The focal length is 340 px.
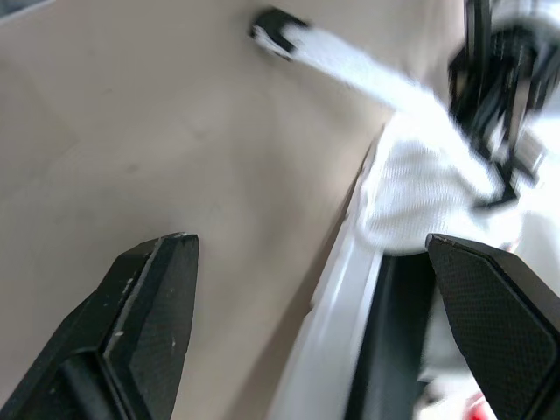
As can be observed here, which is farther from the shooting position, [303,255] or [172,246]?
[303,255]

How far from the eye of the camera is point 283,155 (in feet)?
0.45

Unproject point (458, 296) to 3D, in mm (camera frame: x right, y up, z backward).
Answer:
(45, -21, -85)

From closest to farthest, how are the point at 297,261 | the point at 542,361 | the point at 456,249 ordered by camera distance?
1. the point at 542,361
2. the point at 456,249
3. the point at 297,261

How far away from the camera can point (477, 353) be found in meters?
0.08

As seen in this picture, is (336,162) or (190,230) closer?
(190,230)

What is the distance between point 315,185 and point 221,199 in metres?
0.05

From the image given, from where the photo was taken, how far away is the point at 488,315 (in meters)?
0.07

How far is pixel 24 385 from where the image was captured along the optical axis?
0.181ft

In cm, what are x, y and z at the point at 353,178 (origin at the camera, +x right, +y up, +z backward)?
(3.5, 1.6, -16.4)

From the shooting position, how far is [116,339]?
5.7 cm

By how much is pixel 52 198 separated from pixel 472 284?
101mm

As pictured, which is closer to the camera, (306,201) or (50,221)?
(50,221)

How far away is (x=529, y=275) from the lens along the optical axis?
70 millimetres

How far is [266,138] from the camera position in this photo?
131mm

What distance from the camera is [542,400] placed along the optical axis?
6.2cm

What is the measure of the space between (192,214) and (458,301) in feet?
0.26

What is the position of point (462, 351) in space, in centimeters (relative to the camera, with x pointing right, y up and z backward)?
(4.4, -3.4, -8.3)

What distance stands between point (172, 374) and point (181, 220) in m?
0.04

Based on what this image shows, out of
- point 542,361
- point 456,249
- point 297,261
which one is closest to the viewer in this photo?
point 542,361

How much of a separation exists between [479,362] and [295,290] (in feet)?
0.26

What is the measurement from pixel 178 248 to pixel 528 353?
7.3cm

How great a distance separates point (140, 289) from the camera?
0.216ft
